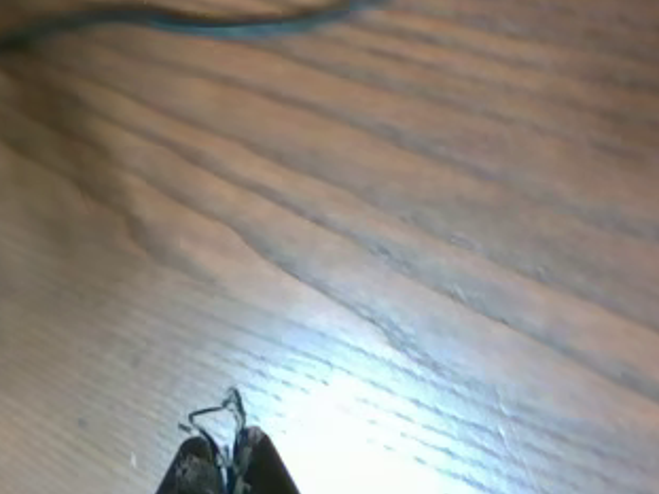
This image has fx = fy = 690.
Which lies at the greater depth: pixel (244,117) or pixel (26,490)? Pixel (26,490)
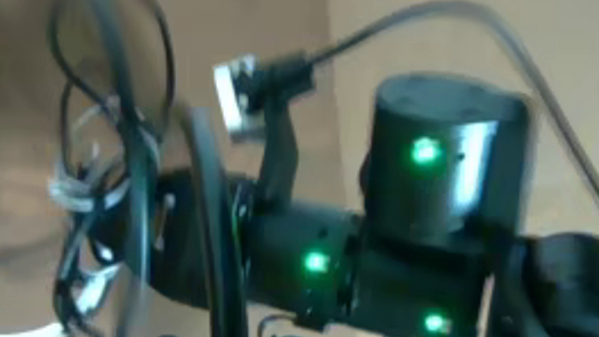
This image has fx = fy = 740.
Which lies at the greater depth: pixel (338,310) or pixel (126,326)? Pixel (126,326)
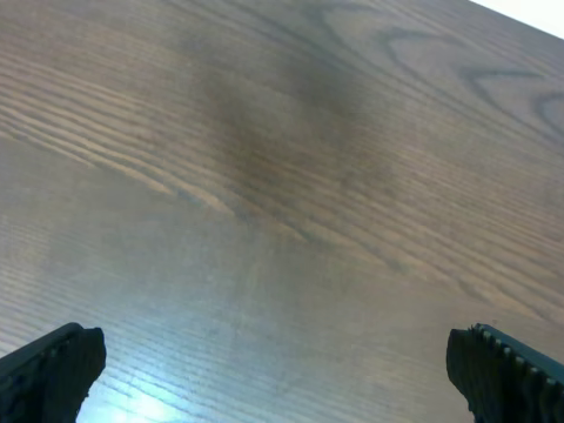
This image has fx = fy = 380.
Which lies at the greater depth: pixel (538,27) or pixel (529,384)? Pixel (538,27)
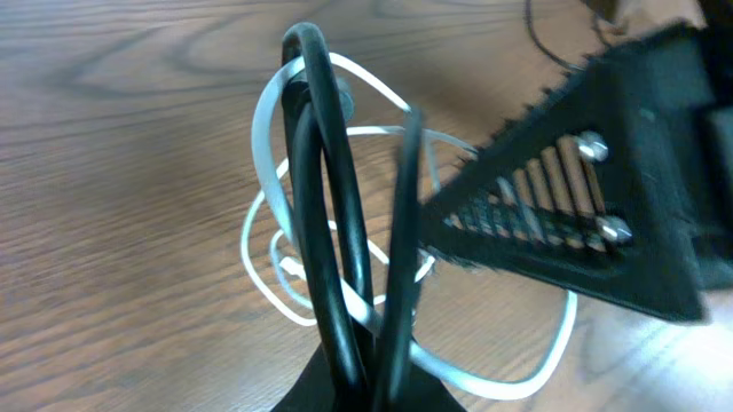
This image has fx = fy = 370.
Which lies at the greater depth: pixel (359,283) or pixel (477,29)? Pixel (477,29)
